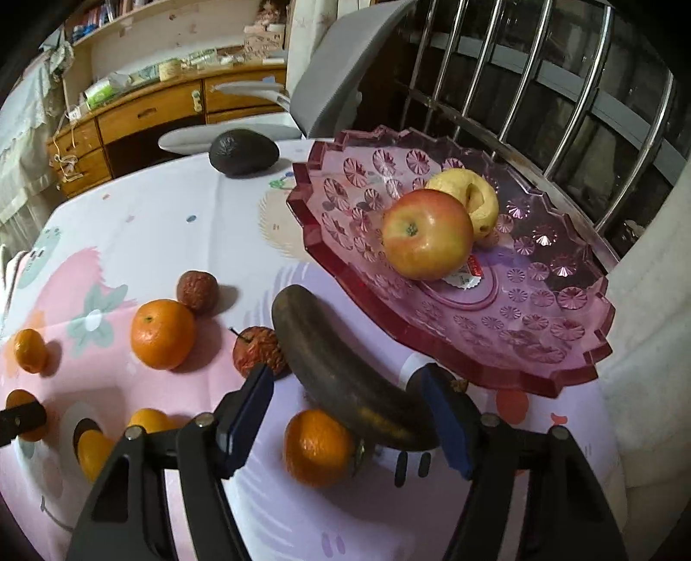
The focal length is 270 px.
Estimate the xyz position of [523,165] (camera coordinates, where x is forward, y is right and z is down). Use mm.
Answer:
(317, 285, -214)

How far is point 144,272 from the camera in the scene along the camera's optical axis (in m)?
0.18

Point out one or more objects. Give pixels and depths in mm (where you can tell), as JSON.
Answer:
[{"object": "blackened banana", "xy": [346, 371], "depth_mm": 110}, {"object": "avocado", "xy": [244, 152], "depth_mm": 241}, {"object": "small orange", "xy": [318, 447], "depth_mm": 99}, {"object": "yellow fruit", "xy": [471, 199], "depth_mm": 200}, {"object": "red-yellow apple", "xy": [426, 235], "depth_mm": 166}, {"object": "pink glass fruit plate", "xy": [562, 345]}]

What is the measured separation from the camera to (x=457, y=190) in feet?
0.63

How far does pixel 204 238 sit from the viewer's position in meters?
0.21

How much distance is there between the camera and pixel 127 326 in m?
0.15

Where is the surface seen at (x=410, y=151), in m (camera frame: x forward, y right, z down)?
(0.243, 0.067, -0.154)

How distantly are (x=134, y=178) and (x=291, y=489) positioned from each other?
0.42m

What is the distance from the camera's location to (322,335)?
4.81 inches

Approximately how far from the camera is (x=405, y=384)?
0.517ft

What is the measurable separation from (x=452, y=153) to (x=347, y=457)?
300 mm

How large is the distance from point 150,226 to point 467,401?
29.7 centimetres

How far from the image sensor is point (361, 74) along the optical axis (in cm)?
33.9

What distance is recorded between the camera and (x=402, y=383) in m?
0.16

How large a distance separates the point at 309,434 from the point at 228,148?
27.8 cm

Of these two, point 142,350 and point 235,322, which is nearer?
point 142,350

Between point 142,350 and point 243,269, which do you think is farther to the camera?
point 243,269
